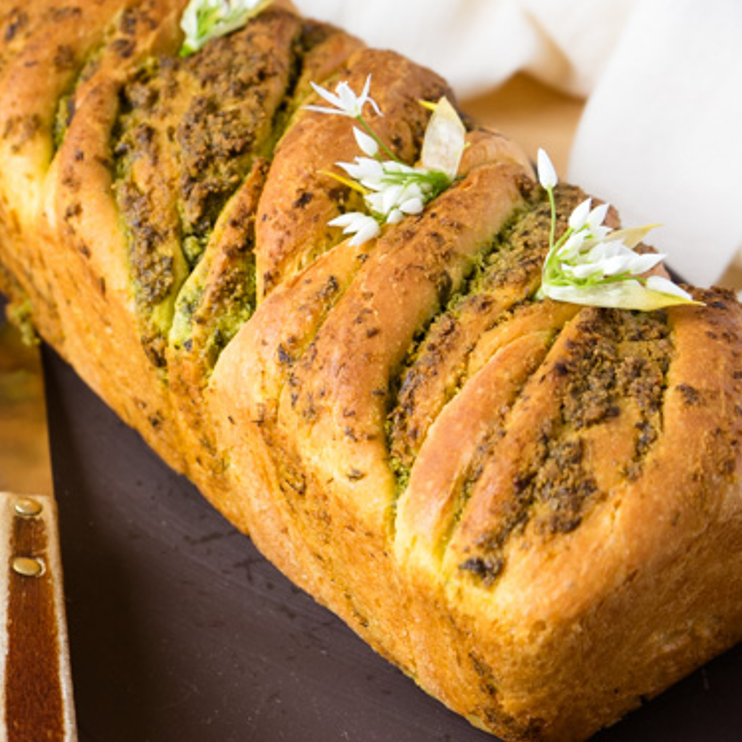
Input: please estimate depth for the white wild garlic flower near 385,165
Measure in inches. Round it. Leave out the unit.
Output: 29
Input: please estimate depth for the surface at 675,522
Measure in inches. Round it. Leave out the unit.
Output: 26
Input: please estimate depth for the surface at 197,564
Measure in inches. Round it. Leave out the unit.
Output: 31
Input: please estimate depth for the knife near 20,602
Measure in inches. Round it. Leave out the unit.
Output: 28
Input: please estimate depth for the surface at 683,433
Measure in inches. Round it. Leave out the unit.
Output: 26
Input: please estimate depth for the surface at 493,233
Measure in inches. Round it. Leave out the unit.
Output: 29
